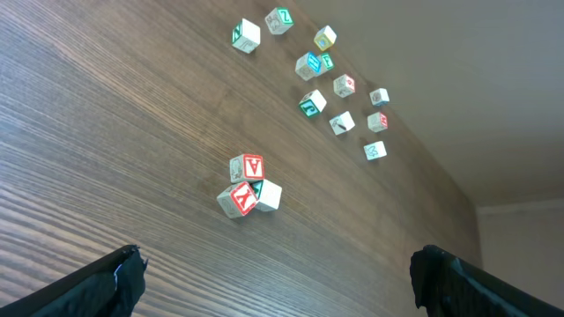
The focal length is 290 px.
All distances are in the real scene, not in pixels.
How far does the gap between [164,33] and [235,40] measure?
100 millimetres

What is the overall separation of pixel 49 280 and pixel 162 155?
13.9 cm

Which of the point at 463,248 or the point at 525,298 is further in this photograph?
the point at 463,248

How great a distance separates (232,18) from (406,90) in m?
0.427

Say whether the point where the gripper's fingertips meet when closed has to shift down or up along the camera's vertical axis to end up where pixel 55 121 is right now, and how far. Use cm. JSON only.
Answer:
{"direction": "up", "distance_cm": 6.6}

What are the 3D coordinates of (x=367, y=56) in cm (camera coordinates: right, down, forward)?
(18.2, -21.9, 60.7)

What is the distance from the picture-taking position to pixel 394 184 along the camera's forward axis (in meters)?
0.620

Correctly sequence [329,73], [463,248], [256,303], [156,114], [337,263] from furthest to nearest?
[463,248], [329,73], [337,263], [256,303], [156,114]

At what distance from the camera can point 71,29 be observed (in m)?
0.274

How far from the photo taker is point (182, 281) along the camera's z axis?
0.930 feet

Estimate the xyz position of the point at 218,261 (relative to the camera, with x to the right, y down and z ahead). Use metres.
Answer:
(-0.070, 0.112, 0.314)

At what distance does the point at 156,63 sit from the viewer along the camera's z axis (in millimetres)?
324

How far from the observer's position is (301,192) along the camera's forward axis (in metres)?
0.426

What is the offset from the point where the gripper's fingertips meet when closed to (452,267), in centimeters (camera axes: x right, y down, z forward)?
(4.8, -0.4, -1.7)

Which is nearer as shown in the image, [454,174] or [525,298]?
[525,298]

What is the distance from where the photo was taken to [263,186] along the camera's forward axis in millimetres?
344

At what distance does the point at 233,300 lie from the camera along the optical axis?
31.3cm

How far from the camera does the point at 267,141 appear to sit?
407mm

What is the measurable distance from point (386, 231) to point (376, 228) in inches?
1.27

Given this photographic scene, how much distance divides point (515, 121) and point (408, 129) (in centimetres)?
22.5

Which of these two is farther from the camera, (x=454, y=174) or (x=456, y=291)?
(x=454, y=174)

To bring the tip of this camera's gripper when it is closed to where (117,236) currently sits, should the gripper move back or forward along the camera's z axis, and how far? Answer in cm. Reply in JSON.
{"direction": "forward", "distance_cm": 16.1}

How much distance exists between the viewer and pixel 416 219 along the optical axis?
0.647 metres

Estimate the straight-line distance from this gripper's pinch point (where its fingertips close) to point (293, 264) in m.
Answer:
0.306

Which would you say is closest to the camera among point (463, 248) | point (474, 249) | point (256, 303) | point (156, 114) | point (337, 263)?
point (156, 114)

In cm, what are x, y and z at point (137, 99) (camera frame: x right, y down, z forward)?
(-15.3, -6.3, 29.9)

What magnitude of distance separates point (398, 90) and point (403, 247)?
0.348m
